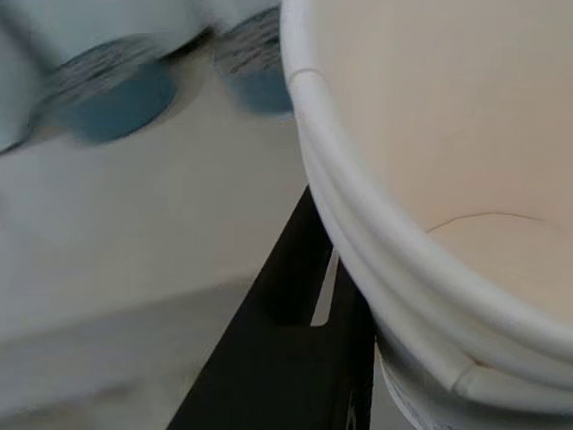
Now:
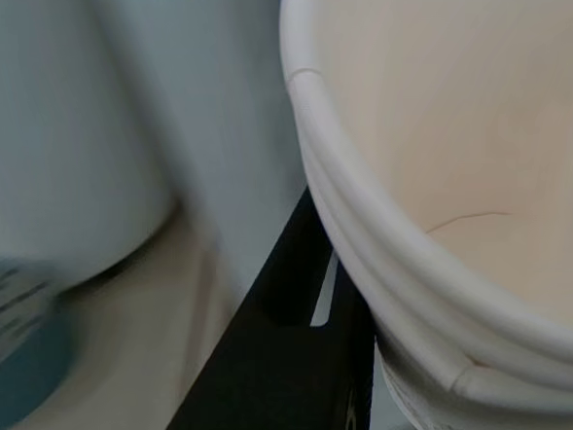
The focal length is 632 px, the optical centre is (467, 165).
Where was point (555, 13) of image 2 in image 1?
out of view
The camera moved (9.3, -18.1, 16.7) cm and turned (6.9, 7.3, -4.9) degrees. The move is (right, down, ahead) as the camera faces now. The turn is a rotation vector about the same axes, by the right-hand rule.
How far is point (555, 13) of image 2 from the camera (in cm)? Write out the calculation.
Match in image 1: out of view, so can't triangulate
Estimated depth ≈ 14.4 cm
